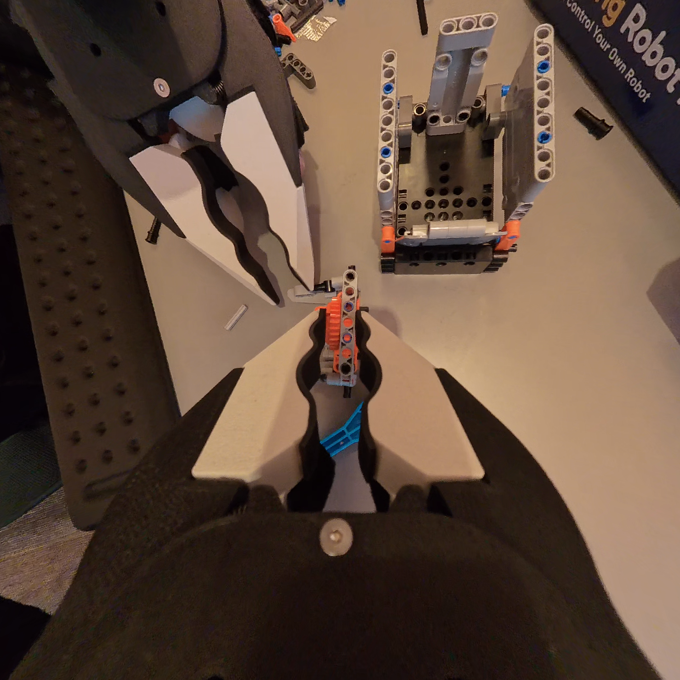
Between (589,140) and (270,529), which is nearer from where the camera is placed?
(270,529)

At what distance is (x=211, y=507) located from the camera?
0.057 m

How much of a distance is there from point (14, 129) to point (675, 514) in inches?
22.09

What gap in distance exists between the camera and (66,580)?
3.428 feet

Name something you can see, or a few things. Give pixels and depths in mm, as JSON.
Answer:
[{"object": "dark blue box", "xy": [625, 55], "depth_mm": 160}]

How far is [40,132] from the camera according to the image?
248 millimetres

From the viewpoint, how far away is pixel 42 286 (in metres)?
0.232

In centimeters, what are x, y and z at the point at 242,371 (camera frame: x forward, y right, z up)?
(9.2, -3.1, -1.0)

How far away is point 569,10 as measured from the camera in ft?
0.578

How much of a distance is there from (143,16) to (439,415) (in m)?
0.173

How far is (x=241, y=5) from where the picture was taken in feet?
0.350

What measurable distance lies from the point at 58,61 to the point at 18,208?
21.3 cm

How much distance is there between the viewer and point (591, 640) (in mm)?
39

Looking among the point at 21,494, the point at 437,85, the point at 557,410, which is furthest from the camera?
the point at 21,494

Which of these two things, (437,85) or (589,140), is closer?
(437,85)

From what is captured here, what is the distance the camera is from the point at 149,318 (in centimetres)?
22.8

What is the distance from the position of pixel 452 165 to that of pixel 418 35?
0.415 feet

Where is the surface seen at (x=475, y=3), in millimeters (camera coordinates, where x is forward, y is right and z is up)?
(205, 98, 242)
